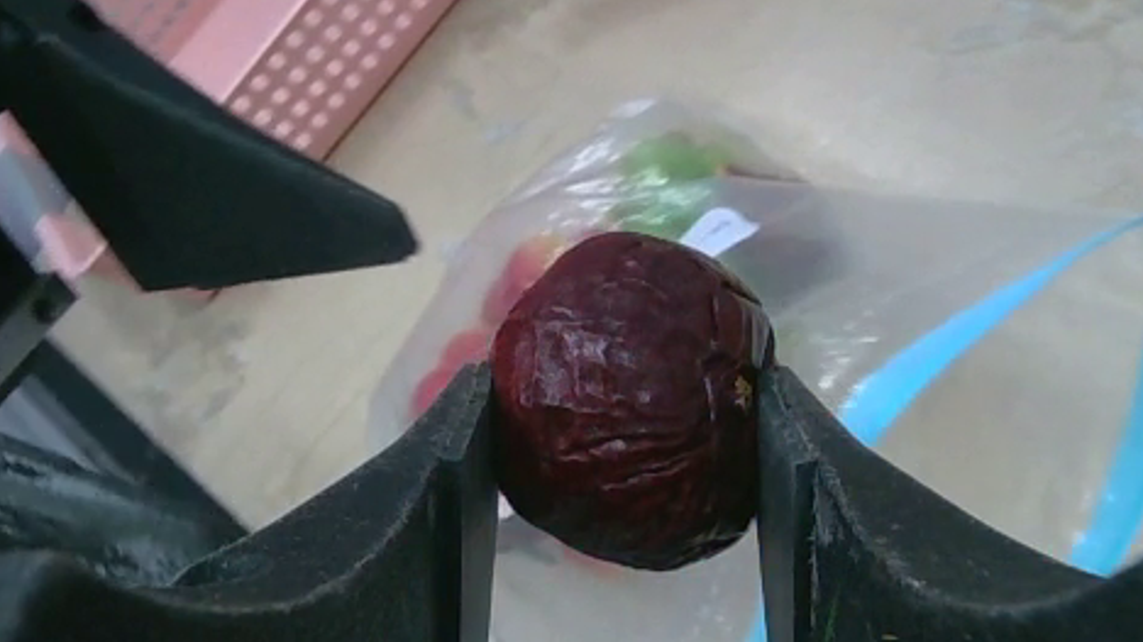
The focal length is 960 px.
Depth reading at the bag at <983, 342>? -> 0.373 meters
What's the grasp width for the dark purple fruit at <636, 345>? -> 0.036 meters
